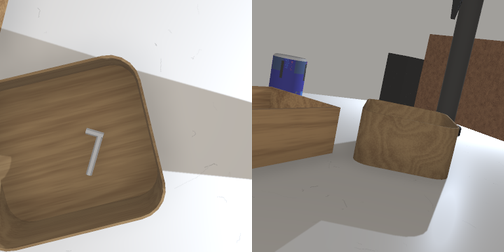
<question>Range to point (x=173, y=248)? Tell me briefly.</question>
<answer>The depth is 0.398 m.</answer>
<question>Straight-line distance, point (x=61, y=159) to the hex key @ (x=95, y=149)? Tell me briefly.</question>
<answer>I'd say 0.037 m.</answer>
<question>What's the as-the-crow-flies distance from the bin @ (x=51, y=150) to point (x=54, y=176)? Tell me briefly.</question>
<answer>roughly 0.027 m</answer>
